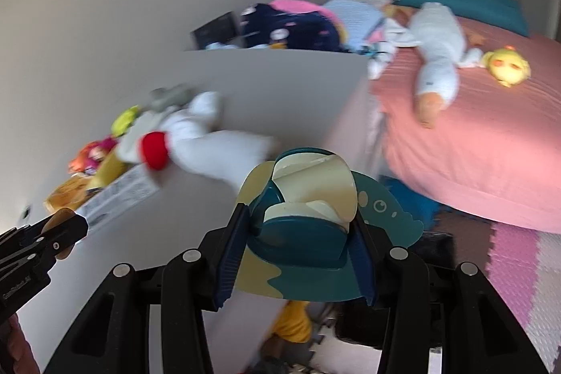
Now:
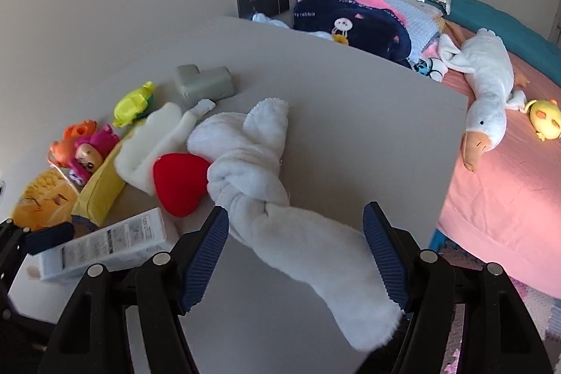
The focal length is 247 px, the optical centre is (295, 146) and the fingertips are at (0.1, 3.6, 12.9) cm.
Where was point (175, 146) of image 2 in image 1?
[151, 130]
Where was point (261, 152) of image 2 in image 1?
[198, 119]
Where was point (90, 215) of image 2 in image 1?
[101, 185]
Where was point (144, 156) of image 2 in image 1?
[133, 142]
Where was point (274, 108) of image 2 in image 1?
[210, 97]
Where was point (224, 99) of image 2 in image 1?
[185, 104]
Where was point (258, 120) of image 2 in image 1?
[199, 106]
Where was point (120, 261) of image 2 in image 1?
[119, 201]
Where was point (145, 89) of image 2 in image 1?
[132, 109]
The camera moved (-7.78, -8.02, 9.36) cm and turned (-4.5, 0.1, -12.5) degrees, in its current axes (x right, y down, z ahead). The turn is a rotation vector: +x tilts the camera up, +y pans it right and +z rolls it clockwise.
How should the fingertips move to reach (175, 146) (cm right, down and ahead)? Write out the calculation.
Same point in image 1: (151, 130)
Lens distortion: too large to triangulate
Estimated depth ≈ 18.5 cm
Right of the camera ≈ -9.9 cm
Down from the camera ≈ -0.1 cm
From the fingertips = (right, down, depth) − fingertips = (-9.9, -0.1, 18.5) − (0.1, 3.6, 12.9) = (-10.0, -3.7, 5.6) cm
Would closing now pinch that exact spot? no
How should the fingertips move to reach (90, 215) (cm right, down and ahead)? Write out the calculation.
Same point in image 1: (101, 185)
Lens distortion: too large to triangulate
Estimated depth ≈ 13.6 cm
Right of the camera ≈ -16.0 cm
Down from the camera ≈ 5.3 cm
From the fingertips = (right, down, depth) − fingertips = (-16.0, 5.3, 13.6) − (0.1, 3.6, 12.9) = (-16.1, 1.7, 0.7) cm
Would closing now pinch that exact spot? no
